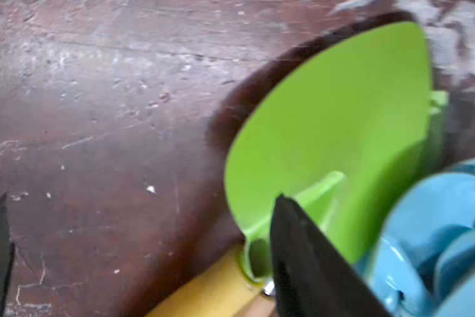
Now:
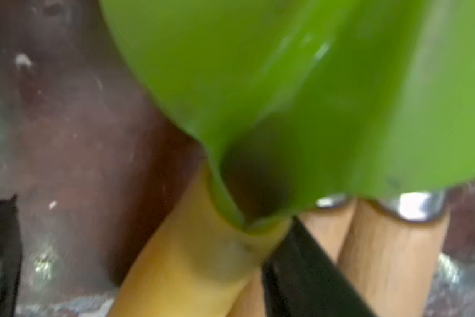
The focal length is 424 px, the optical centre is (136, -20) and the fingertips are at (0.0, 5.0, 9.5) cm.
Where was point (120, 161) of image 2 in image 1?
[165, 253]
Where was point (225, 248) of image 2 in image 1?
[238, 289]
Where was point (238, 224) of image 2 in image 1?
[248, 278]
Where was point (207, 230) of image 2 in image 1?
[231, 280]
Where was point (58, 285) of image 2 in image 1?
out of view
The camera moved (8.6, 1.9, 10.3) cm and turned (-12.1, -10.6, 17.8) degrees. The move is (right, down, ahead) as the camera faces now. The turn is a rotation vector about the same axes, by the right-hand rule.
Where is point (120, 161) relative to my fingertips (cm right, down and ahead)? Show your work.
In image 1: (165, 253)
Lens distortion: small
Without the rotation = (165, 253) rotated by (12.1, 10.6, -17.8) degrees = (303, 118)
Disparity in x = 303 - 120 = 183 px
Pixels from centre = 303 - 136 = 167 px
Depth = (focal length · move right - pixels from centre · move ahead) / disparity = (424 · 8.6 - 167 · 10.3) / 183 = (3646.4 - 1720.1) / 183 = 1926.3 / 183 = 10.5 cm
Right of the camera ≈ -0.4 cm
Down from the camera ≈ 4.2 cm
Offset = (right, down, depth) - fingertips = (-0.4, 4.2, 10.5) - (0.0, 5.0, 9.5) = (-0.4, -0.8, 1.0) cm
Between the fingers? maybe
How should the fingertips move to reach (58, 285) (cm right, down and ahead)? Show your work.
In image 1: out of view, so can't triangulate
Estimated depth ≈ 14.0 cm
Right of the camera ≈ -2.6 cm
Down from the camera ≈ 9.4 cm
Offset = (right, down, depth) - fingertips = (-2.6, 9.4, 14.0) - (0.0, 5.0, 9.5) = (-2.6, 4.4, 4.5) cm
Between the fingers? no
